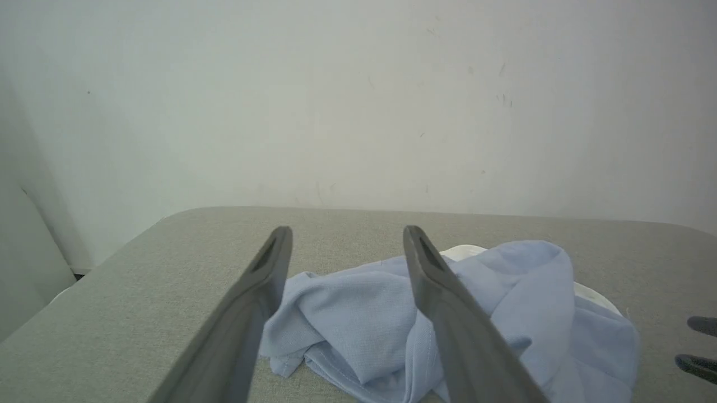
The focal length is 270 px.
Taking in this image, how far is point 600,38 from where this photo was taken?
508 mm

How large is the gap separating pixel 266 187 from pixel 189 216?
0.211 m

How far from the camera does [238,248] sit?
0.397m

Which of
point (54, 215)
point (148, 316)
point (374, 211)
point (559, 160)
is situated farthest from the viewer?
point (54, 215)

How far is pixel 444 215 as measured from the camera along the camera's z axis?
0.496 meters

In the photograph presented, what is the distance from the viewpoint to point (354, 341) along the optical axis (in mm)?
216

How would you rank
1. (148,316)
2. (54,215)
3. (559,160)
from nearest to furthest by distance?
(148,316)
(559,160)
(54,215)

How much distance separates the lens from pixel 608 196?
0.650 m

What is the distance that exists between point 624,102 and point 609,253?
0.395 metres

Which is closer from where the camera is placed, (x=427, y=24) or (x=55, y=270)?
(x=427, y=24)

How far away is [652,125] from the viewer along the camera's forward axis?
57.1 cm

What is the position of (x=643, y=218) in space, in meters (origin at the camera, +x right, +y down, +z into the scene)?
(0.735, 0.010, 0.668)

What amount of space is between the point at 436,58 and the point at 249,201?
1.802ft

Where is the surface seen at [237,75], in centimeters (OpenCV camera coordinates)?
(-25.7, -29.6, 57.8)

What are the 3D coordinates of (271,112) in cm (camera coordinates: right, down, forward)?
(-19.2, -22.7, 60.9)

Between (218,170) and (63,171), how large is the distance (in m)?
0.449

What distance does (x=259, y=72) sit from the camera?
572 millimetres

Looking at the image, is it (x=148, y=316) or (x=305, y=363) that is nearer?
(x=305, y=363)

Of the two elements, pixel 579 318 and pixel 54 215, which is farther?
pixel 54 215

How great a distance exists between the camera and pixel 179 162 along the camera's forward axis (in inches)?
26.52

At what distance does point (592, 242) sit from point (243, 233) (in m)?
0.549

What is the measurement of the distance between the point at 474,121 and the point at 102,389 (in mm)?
697

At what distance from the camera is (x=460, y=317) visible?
0.225 feet
